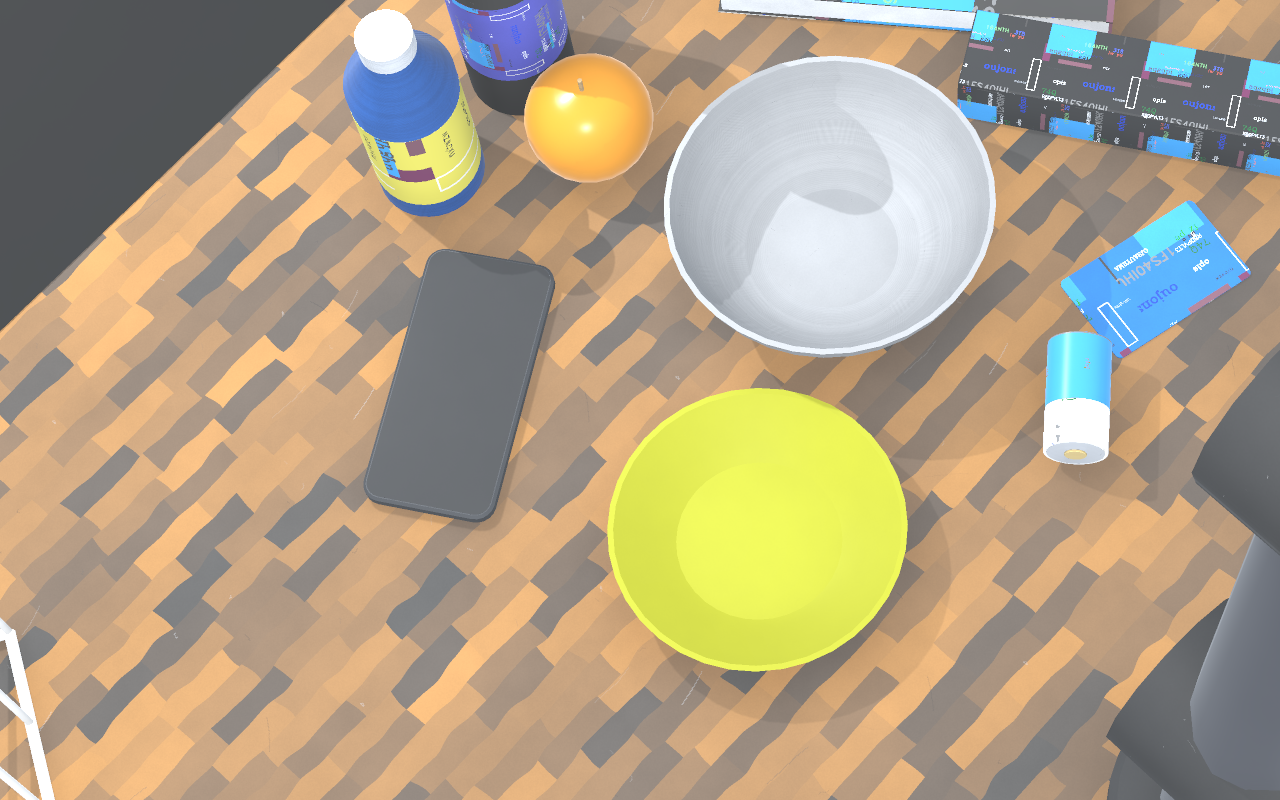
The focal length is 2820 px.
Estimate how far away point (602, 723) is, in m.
1.424
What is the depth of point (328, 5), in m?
2.109
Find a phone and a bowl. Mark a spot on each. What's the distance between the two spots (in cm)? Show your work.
Phone: at (460, 385), depth ≈ 149.4 cm
Bowl: at (829, 206), depth ≈ 151.7 cm
Offset in the image plane ≈ 21.9 cm
Depth offset = 151.7 − 149.4 = 2.3 cm
Distance = √(offset in the image plane² + depth offset²) = √(21.9² + 2.3²) = 22.0 cm
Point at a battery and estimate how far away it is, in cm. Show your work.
Location: (1077, 398)
Edge pixels: (1075, 463), (1080, 331)
Apparent span = √((1080 − 1075)² + (463 − 331)²) = 132 px
Physical span ≈ 6.8 cm
Distance = focal length × physical span / apparent span = 2820 × 6.8 / 132 = 145.3 cm
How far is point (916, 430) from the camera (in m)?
1.468
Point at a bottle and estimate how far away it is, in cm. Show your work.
Location: (412, 116)
Edge pixels: (359, 132), (463, 92)
Apparent span = √((463 − 359)² + (132 − 92)²) = 111 px
Physical span ≈ 5.8 cm
Distance = focal length × physical span / apparent span = 2820 × 5.8 / 111 = 147.4 cm
